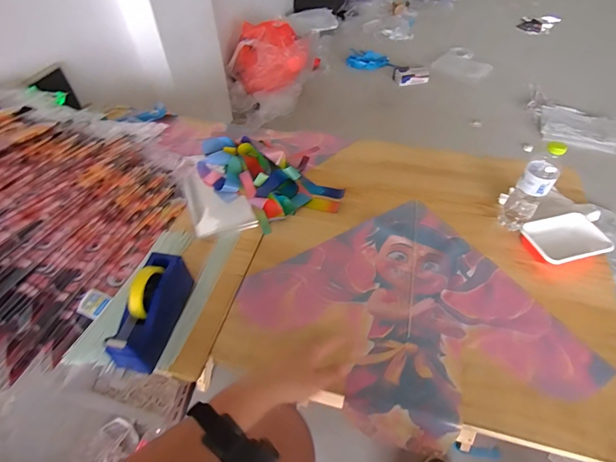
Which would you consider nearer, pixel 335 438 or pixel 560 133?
pixel 335 438

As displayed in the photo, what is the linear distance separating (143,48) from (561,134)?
194.4 cm

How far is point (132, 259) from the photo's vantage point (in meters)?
0.791

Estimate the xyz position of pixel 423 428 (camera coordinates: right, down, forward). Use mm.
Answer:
(196, 336, 609)

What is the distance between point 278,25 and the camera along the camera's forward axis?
2.015 metres

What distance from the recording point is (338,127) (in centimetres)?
211.4

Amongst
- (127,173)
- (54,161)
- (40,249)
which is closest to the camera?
(40,249)

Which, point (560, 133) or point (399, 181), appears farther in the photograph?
point (560, 133)

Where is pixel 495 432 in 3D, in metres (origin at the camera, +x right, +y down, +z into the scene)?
(0.301, 0.323, 0.576)

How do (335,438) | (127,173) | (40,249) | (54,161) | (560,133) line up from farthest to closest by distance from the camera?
1. (560,133)
2. (335,438)
3. (127,173)
4. (54,161)
5. (40,249)

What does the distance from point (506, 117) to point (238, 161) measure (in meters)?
1.701

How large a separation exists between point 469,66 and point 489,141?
86.7cm

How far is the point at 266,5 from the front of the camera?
2323 millimetres

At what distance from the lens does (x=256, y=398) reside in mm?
442

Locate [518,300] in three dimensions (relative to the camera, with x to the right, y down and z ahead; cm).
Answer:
(43.1, 14.3, 73.9)

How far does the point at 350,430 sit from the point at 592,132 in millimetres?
1873

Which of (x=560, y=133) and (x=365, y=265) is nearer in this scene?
(x=365, y=265)

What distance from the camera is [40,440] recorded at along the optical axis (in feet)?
3.209

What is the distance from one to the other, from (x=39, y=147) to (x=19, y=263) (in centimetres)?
26.7

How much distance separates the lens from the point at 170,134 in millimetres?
1062

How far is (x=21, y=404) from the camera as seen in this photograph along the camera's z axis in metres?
1.027

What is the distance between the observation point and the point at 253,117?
6.537 ft

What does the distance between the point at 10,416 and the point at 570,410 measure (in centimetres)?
137.1
